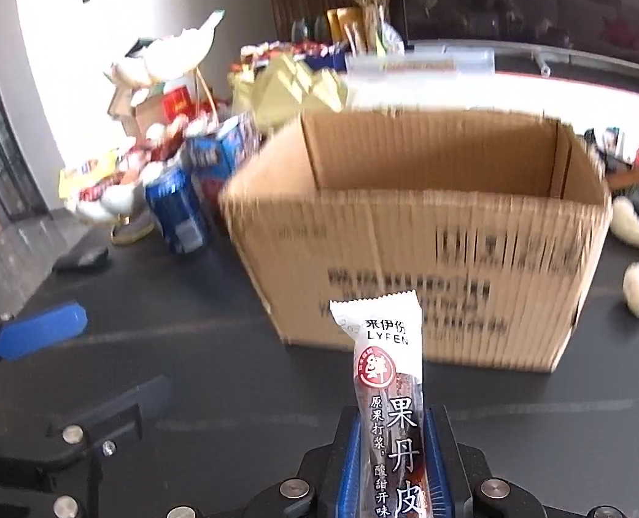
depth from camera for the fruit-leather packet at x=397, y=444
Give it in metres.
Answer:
0.097 m
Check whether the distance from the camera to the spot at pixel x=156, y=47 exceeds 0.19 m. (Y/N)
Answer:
Y
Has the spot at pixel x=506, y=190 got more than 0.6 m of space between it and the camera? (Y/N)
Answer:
N
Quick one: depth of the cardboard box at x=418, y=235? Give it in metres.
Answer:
0.201 m
